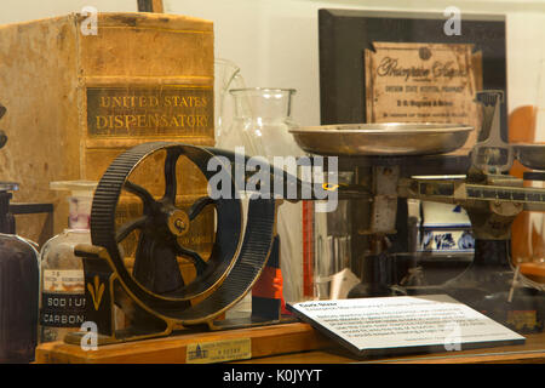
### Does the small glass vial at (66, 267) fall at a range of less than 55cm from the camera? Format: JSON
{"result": false}

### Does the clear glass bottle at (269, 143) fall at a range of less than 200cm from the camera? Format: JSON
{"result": true}

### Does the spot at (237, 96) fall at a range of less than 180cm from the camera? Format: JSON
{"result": true}

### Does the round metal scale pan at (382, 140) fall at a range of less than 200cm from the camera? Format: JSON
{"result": true}

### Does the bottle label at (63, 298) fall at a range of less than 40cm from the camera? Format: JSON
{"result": false}

